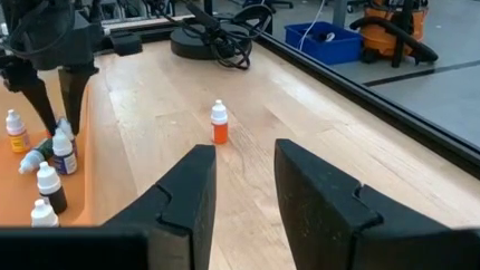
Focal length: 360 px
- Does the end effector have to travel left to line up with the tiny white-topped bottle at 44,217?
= yes
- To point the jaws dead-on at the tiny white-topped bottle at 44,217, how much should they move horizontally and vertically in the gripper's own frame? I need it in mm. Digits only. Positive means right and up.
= -127, -114
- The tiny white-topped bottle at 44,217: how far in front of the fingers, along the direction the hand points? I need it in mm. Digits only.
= 107
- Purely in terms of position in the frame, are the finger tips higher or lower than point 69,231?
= higher
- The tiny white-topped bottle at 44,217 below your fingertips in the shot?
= yes
